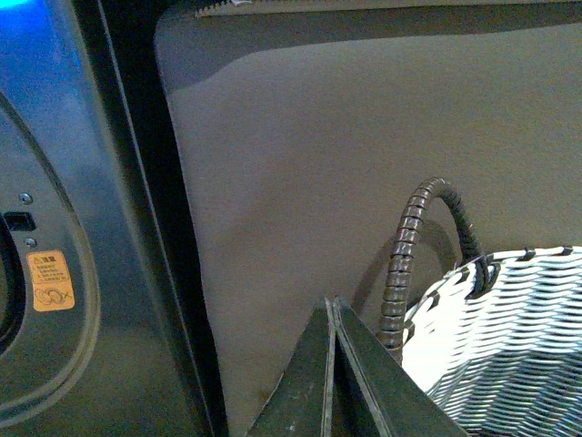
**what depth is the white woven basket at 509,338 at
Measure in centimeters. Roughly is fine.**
I'd estimate 33 cm.

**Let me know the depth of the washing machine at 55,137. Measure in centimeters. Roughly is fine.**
Somewhere near 23 cm.

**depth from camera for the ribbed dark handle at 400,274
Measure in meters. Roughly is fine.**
Maybe 0.17 m.

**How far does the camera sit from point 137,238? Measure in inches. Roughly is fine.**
About 11 in from the camera.

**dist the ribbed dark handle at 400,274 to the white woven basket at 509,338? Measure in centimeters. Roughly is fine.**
Around 24 cm, point to point.

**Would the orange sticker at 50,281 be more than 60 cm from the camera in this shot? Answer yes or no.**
no

